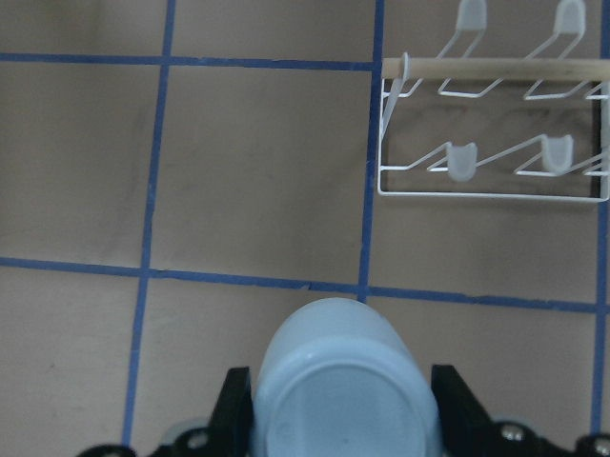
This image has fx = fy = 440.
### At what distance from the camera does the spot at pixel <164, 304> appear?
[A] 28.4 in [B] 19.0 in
[B] 19.0 in

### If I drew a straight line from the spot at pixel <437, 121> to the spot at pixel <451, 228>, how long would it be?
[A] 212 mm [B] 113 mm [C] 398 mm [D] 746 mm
[B] 113 mm

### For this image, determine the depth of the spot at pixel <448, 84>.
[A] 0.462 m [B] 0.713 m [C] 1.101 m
[A] 0.462 m

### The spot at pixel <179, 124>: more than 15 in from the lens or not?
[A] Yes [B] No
[A] Yes

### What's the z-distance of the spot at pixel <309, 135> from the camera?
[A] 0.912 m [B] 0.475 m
[B] 0.475 m

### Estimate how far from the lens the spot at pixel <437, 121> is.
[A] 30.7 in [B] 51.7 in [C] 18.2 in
[C] 18.2 in

